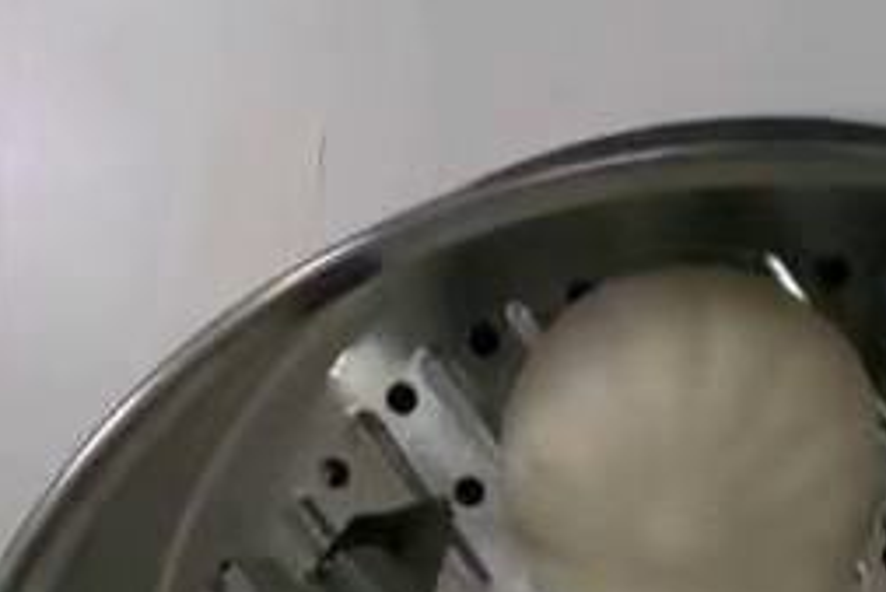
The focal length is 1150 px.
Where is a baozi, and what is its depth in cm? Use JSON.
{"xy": [688, 446], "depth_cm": 20.4}
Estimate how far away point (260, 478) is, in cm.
25.2
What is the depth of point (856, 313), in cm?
23.9
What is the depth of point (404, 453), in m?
0.253
